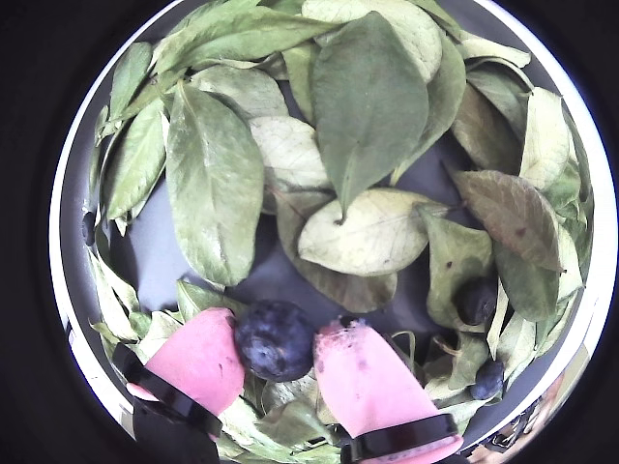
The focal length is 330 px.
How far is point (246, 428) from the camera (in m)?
0.11
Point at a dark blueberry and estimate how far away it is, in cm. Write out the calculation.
Location: (476, 295)
Endpoints: (475, 277), (475, 325)
Size in the image = 325 - 277 = 48 px
Physical size ≈ 1.5 cm
Depth = focal length * physical size / size in the image = 330 * 1.5 / 48 = 10.3 cm
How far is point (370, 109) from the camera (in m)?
0.10
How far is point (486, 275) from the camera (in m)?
0.10
